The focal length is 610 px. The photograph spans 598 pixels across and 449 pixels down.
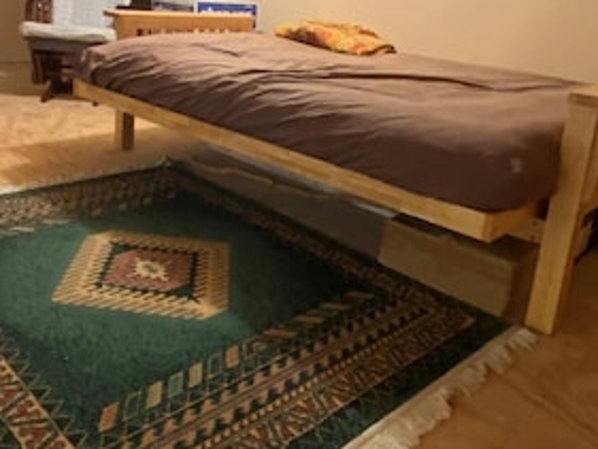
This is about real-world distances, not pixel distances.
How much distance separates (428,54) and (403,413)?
92.4 inches

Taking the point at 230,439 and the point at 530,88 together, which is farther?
the point at 530,88

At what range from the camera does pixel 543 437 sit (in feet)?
4.49

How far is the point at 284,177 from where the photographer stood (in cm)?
269

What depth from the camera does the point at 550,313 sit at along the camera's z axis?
5.61ft

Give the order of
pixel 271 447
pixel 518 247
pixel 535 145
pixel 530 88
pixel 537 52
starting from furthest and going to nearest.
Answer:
pixel 537 52
pixel 530 88
pixel 518 247
pixel 535 145
pixel 271 447

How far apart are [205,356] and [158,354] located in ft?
0.36

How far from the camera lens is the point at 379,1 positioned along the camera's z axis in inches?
133

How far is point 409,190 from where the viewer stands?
5.25ft

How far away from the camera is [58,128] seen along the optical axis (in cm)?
314

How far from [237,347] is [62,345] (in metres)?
0.41

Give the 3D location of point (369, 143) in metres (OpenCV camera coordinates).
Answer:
(0.19, -0.23, 1.64)

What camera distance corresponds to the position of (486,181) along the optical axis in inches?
56.6

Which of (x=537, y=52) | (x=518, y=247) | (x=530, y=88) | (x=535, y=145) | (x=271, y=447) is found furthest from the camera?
(x=537, y=52)

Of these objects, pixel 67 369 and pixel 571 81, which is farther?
pixel 571 81

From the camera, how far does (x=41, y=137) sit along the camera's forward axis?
9.74 ft

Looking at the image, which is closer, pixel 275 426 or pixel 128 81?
pixel 275 426

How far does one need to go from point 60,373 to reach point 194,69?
1211mm

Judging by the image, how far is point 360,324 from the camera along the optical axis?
1.67 m

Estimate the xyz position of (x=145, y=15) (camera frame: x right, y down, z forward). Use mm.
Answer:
(-816, -1114, 3068)

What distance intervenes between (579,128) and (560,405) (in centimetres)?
68

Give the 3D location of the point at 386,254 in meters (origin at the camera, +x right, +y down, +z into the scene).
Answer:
(0.28, 0.08, 1.99)

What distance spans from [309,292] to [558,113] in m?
0.88
